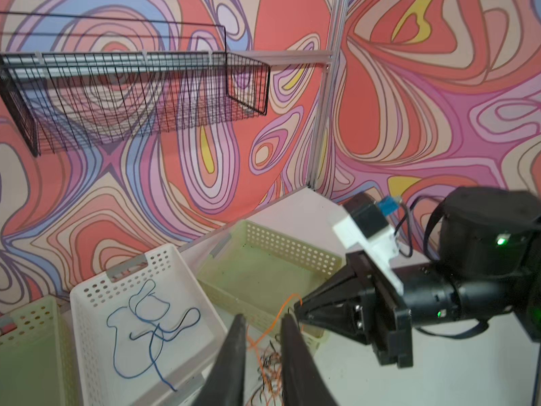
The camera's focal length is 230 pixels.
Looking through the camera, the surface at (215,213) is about 73.2 cm away.
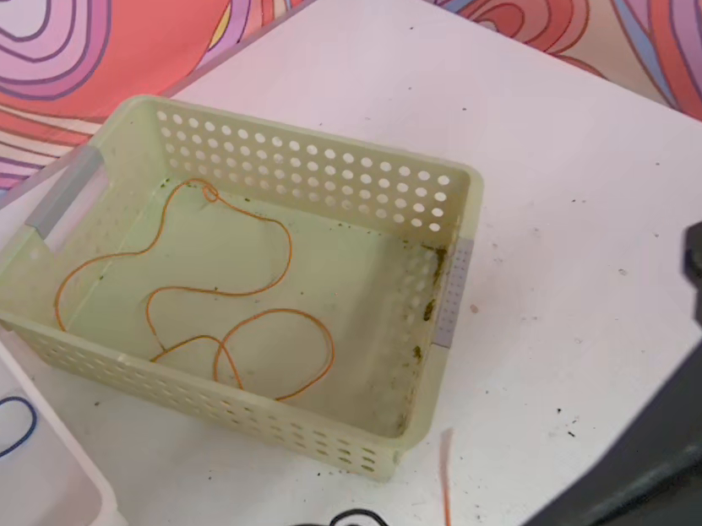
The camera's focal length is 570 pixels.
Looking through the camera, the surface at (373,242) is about 48.0 cm away.
